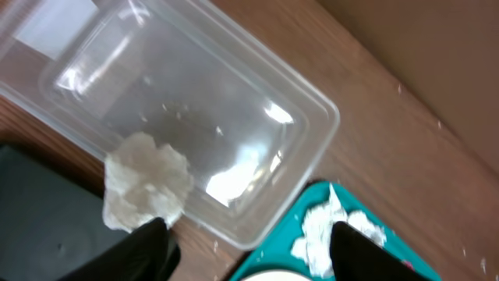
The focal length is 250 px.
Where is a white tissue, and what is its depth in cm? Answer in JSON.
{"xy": [150, 182], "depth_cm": 24.0}
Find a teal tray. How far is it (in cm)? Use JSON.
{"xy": [269, 257], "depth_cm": 36.9}
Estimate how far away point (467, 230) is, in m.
0.432
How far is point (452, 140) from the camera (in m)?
0.423
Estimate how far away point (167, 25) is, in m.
0.345
